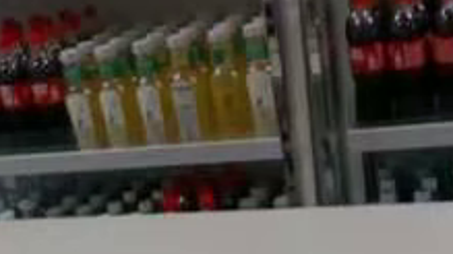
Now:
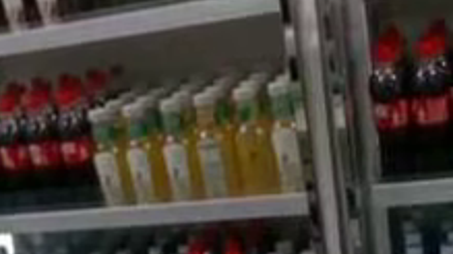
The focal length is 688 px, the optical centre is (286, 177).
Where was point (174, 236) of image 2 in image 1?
[149, 181]
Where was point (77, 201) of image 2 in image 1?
[49, 144]
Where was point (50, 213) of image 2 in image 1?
[22, 156]
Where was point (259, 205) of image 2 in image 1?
[233, 149]
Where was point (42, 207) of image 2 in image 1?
[13, 150]
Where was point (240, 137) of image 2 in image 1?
[215, 79]
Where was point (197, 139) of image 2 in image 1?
[170, 81]
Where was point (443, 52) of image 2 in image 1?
out of view
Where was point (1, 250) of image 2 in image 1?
out of view
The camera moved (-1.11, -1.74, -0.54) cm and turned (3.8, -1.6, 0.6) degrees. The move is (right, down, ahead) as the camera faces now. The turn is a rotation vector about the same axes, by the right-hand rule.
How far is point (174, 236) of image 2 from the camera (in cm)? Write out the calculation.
In image 1: (149, 181)
Lens distortion: small
Without the rotation = (149, 181) rotated by (-3.8, 1.6, -0.6) degrees = (169, 228)
Shift in y = 228 − 236 = -8 px, too small to triangulate
Depth ≈ 152.7 cm
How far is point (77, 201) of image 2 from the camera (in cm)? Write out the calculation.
In image 1: (49, 144)
Lens distortion: small
Without the rotation = (49, 144) rotated by (-3.8, 1.6, -0.6) degrees = (70, 192)
Shift in y = 192 − 201 = -9 px, too small to triangulate
Depth ≈ 136.7 cm
